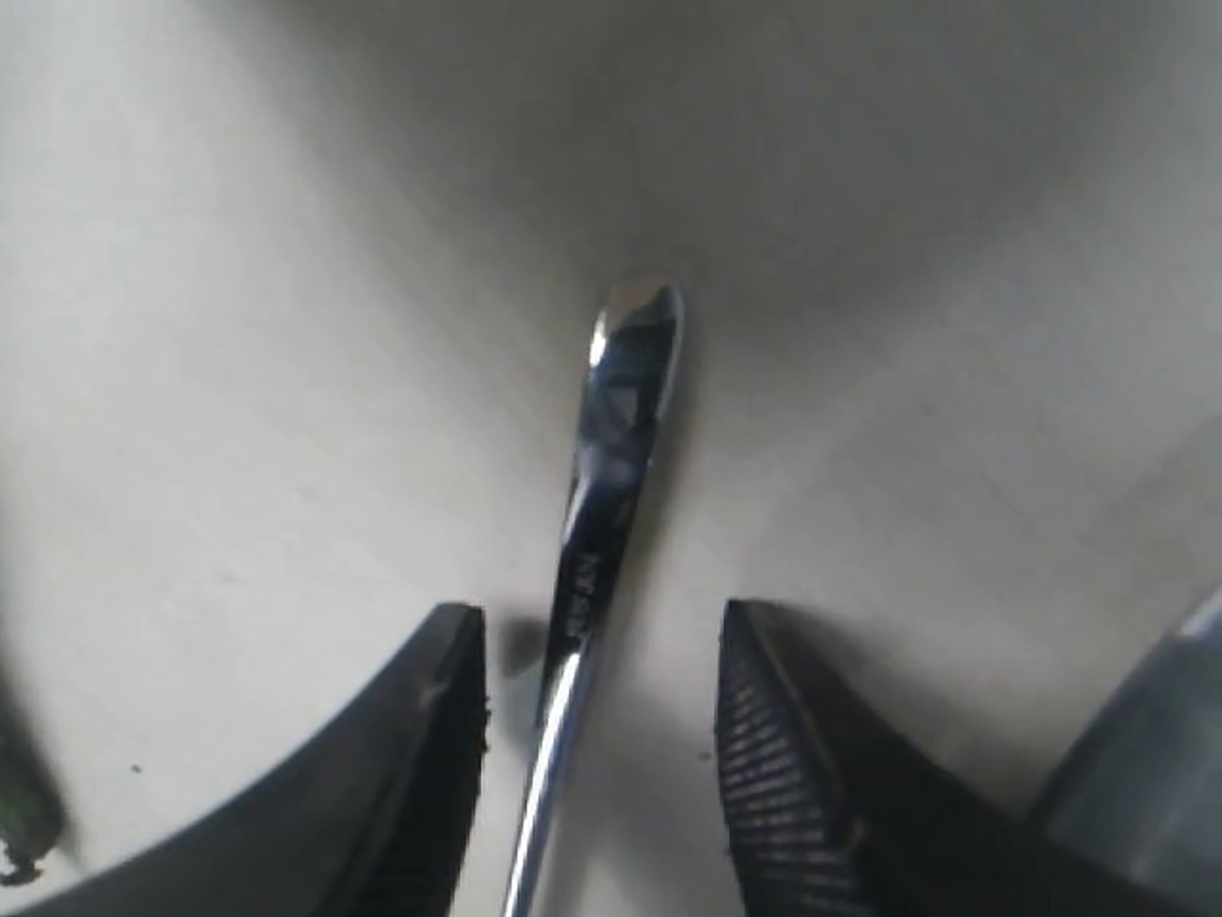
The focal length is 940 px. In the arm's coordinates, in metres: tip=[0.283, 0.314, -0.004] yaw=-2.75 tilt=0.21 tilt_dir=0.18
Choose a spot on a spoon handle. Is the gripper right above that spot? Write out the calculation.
Spoon handle: at (608, 469)
Spot straight below the gripper: (607, 660)
Error right in the picture ≈ -0.001 m
Error up in the picture ≈ 0.026 m
Picture right, in the arm's axes = (cos(yaw), sin(yaw)) = (cos(-2.75), sin(-2.75)) = (-0.924, -0.382)
Picture up, in the arm's axes = (-sin(yaw), cos(yaw)) = (0.382, -0.924)
Move = error right × picture right + error up × picture up = -0.001 × (-0.924, -0.382) + 0.026 × (0.382, -0.924) = (0.011, -0.024) m
New position = tip + move = (0.283, 0.314) + (0.011, -0.024) = (0.294, 0.290) m
Distance to move = √(0.011² + (-0.024)²) = 0.026 m
Lined up (within 0.02 m)? 0.026 ≥ 0.02, so no
